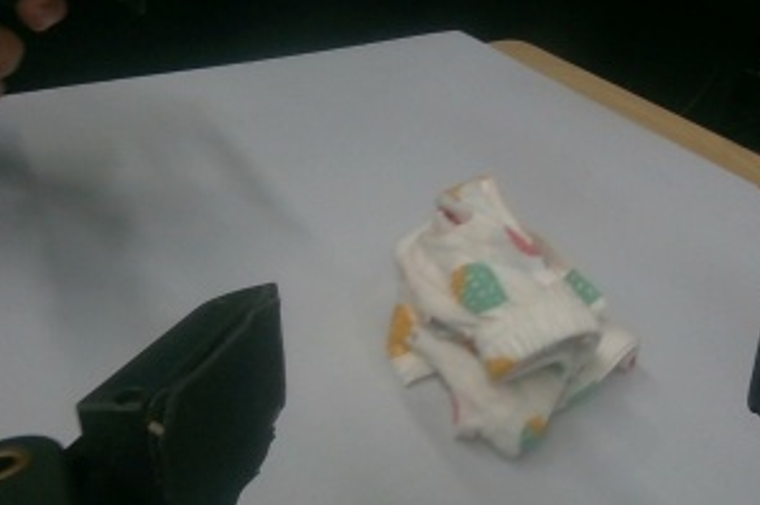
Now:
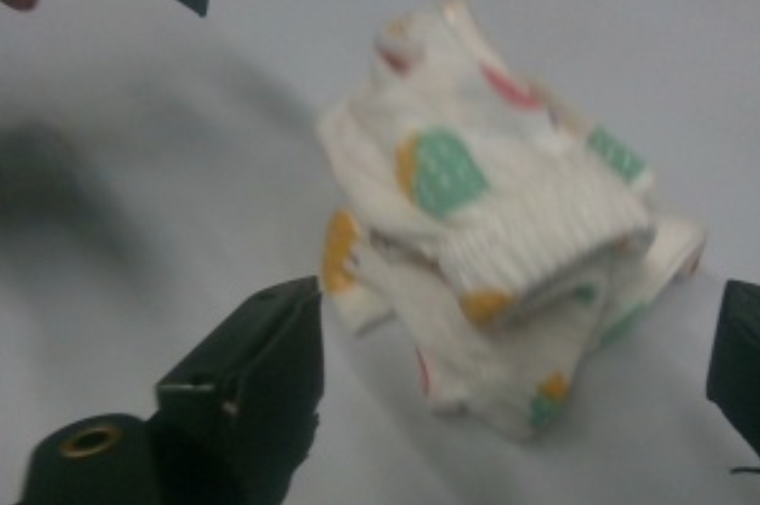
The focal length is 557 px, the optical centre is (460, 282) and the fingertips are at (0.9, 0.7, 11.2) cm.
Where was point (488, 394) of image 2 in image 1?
[495, 424]
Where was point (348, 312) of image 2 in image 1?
[403, 370]
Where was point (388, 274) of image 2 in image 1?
[436, 347]
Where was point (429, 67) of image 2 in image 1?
[474, 223]
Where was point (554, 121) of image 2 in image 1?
[546, 263]
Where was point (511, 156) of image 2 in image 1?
[520, 282]
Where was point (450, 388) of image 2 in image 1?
[471, 419]
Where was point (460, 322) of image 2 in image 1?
[480, 379]
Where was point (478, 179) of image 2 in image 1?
[501, 294]
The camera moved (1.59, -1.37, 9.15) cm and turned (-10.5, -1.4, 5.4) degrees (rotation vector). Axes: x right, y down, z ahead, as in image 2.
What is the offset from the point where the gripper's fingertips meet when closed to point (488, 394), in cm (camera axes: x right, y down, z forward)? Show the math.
Match in image 1: (495, 424)
Lens distortion: small
Corrected for the turn = (495, 424) rotated by (10.5, 1.4, -5.4) degrees = (516, 315)
Parallax in y = 315 - 394 = -79 px
Pixels from centre = 315 - 282 = 33 px
Depth = (focal length · move down - pixels from centre · move ahead) / parallax = (557 · (-1.37) - 33 · 9.15) / (-79) = (-763.09 - 301.95) / (-79) = -1065.04 / (-79) = 13.5 cm
Right of the camera = (x - centre x) · depth / focal length = (488 - 460) · 13.5 / 557 = 0.7 cm
Down from the camera = (y - centre y) · depth / focal length = (394 - 282) · 13.5 / 557 = 2.7 cm
From the fingertips = (right, down, depth) - fingertips = (0.7, 2.7, 13.5) - (0.9, 0.7, 11.2) = (-0.2, 2.0, 2.3) cm
Would closing now pinch that exact spot? no
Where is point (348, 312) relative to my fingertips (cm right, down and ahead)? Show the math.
Match in image 1: (403, 370)
Lens distortion: small
Corrected for the turn = (403, 370) rotated by (10.5, 1.4, -5.4) degrees = (421, 272)
Parallax in x = 421 - 348 = 73 px
Pixels from centre = 421 - 460 = -39 px
Depth = (focal length · move right - pixels from centre · move ahead) / parallax = (557 · 1.59 - (-39) · 9.15) / 73 = (885.63 - (-356.85)) / 73 = 1242.48 / 73 = 17.0 cm
Right of the camera = (x - centre x) · depth / focal length = (348 - 460) · 17.0 / 557 = -3.4 cm
Down from the camera = (y - centre y) · depth / focal length = (312 - 282) · 17.0 / 557 = 0.9 cm
From the fingertips = (right, down, depth) - fingertips = (-3.4, 0.9, 17.0) - (0.9, 0.7, 11.2) = (-4.3, 0.2, 5.8) cm
Would closing now pinch that exact spot? no
